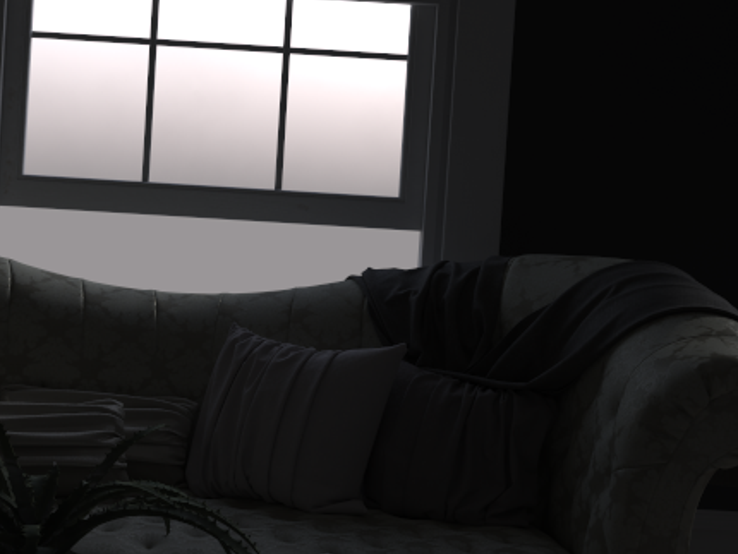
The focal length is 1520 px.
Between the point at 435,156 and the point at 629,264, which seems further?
the point at 435,156

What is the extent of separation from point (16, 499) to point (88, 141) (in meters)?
3.26

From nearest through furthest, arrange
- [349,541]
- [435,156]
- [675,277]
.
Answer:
1. [349,541]
2. [675,277]
3. [435,156]

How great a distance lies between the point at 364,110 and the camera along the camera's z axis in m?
4.91

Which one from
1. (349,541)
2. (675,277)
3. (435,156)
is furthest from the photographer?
(435,156)

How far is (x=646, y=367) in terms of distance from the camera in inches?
138

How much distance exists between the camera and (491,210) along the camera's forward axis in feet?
15.9

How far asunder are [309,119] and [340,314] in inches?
34.1

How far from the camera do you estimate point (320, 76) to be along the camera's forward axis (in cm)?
489

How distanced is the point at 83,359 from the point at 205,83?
112cm

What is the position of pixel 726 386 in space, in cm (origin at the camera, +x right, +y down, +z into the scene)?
(77, 24, 333)

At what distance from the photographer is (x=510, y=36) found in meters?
4.83

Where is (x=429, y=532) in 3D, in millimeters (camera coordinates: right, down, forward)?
(146, 620, 3706)

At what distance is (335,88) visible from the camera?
4899mm

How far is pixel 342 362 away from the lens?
12.9 feet

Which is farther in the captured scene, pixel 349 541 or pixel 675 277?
pixel 675 277

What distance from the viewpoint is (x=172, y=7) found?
15.9ft

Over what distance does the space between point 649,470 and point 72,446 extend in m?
1.41

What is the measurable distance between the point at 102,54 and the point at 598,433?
2.13 m

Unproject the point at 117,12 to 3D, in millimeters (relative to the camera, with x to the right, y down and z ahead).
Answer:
(-805, -846, 4830)

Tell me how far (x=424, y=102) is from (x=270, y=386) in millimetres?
1352

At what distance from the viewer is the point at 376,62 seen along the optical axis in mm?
4905
